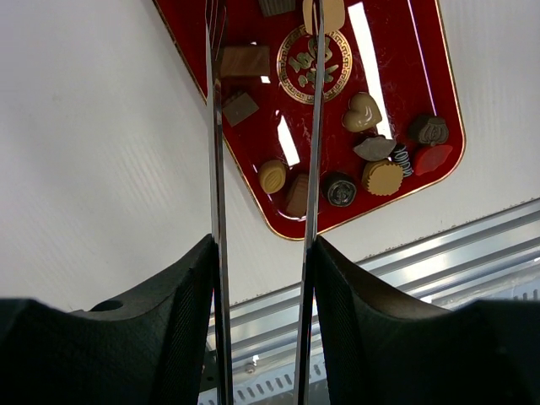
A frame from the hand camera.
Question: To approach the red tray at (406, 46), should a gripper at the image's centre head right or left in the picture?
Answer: right

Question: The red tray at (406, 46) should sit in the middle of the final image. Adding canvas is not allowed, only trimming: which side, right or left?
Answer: left

